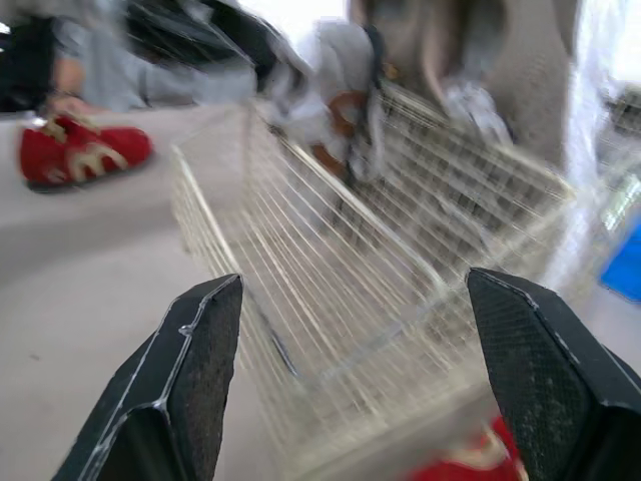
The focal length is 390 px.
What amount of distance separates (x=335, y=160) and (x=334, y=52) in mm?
82

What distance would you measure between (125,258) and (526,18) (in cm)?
33.5

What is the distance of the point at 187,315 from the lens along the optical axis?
74 millimetres

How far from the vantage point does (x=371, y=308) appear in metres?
0.33

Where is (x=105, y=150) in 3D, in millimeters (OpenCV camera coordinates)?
(-238, -102, 440)

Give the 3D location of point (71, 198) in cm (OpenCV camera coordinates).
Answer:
(-25.4, -4.4, 40.4)

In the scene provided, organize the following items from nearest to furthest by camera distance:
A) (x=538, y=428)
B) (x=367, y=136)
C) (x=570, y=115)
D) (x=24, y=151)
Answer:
(x=538, y=428)
(x=570, y=115)
(x=367, y=136)
(x=24, y=151)

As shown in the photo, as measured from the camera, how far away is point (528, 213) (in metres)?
0.22

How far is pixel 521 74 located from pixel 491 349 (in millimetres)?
168

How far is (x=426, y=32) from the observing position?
23.9cm

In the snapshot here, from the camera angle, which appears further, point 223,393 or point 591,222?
point 591,222

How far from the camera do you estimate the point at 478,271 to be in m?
0.10

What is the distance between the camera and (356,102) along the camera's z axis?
0.864 ft

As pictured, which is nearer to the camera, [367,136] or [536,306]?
[536,306]

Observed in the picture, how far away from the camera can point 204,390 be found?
7.2 centimetres

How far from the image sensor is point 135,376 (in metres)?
0.06

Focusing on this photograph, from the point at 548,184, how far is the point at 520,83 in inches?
2.18

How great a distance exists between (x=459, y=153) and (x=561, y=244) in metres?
0.08

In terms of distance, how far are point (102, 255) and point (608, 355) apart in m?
0.36

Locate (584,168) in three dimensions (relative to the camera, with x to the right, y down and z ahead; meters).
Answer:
(0.142, -0.039, 0.205)

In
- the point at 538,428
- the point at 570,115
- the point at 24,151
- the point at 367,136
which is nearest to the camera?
the point at 538,428

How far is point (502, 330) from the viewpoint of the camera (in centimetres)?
8.3

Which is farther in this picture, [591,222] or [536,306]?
[591,222]
